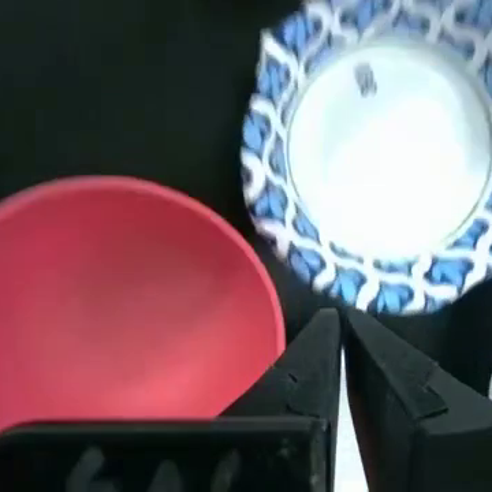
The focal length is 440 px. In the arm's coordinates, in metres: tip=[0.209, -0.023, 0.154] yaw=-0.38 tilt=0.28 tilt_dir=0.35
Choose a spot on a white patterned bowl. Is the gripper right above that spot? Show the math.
White patterned bowl: pixel (405, 123)
Spot straight below the gripper: (270, 247)
Gap right in the picture ~ 0.087 m
Gap up in the picture ~ 0.069 m
Picture right, in the arm's axes = (cos(yaw), sin(yaw)) = (cos(-0.38), sin(-0.38)) = (0.929, -0.371)
Picture up, in the arm's axes = (-sin(yaw), cos(yaw)) = (0.371, 0.929)
Move = gap right * picture right + gap up * picture up = 0.087 * (0.929, -0.371) + 0.069 * (0.371, 0.929) = (0.106, 0.032) m
New position = tip + move = (0.209, -0.023) + (0.106, 0.032) = (0.315, 0.009) m
Length of the move = sqrt(0.106**2 + 0.032**2) = 0.111 m
Lined up (within 0.02 m)? 0.111 >= 0.02, so no
